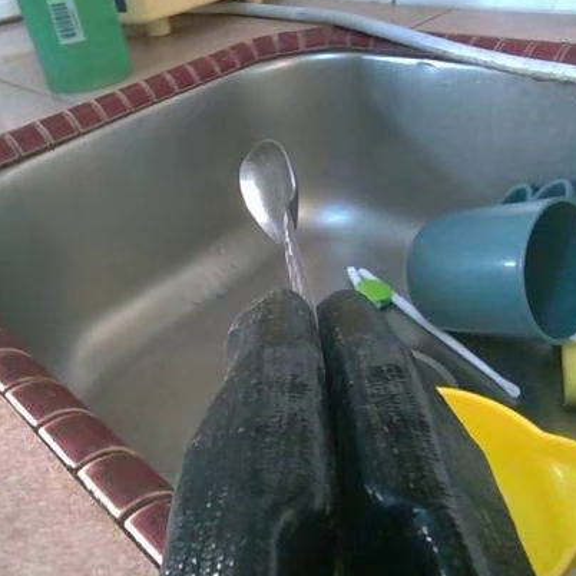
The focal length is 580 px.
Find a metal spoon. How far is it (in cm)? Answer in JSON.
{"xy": [278, 188], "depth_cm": 18.7}
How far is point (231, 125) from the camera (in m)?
0.431
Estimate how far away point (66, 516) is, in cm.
12.5
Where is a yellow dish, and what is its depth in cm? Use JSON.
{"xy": [575, 503], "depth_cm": 21.5}
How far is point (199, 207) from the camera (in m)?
0.435
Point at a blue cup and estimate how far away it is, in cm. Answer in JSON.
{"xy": [507, 268], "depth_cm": 30.0}
